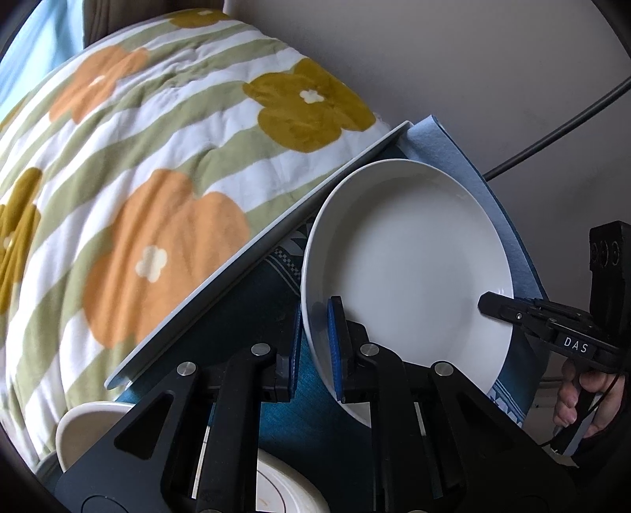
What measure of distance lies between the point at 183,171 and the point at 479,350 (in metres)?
0.421

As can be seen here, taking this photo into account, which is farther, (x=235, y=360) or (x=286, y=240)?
(x=286, y=240)

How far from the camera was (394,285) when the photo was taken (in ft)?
0.491

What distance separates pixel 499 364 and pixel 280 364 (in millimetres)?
165

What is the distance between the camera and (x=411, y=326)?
5.76 inches

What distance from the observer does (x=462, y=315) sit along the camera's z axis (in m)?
0.160

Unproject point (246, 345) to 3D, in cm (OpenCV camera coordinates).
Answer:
(-3.8, 5.6, 12.1)

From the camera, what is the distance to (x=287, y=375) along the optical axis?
71 millimetres

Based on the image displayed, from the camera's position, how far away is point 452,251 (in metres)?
0.170

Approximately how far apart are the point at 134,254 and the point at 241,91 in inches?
13.98

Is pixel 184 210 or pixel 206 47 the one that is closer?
pixel 184 210

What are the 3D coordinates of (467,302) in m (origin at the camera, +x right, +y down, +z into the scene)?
(0.123, 0.048, 0.165)

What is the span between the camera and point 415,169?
15.4cm

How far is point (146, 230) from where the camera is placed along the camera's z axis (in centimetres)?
27.7

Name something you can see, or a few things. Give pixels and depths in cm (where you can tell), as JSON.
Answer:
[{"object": "thick blanket", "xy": [149, 169], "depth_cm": 30.5}, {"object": "cream bowl", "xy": [90, 426]}, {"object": "blue felt mat", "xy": [461, 159], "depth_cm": 15.2}, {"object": "teal patterned cloth", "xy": [252, 299], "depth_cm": 12.8}, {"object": "large white plate", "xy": [409, 261], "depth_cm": 15.7}]

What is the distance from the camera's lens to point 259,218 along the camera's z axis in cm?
34.8

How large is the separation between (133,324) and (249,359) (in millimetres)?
274

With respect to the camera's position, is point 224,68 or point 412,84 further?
point 412,84
